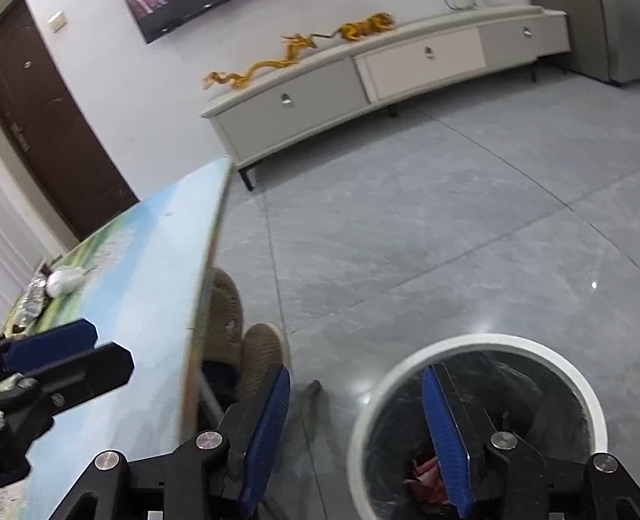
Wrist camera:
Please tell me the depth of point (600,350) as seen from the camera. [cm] 47.5
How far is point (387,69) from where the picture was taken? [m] 1.308
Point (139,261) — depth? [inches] 12.9
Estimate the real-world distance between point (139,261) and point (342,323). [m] 0.530
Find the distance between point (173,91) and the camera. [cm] 144.4
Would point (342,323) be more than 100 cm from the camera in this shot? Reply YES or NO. NO.
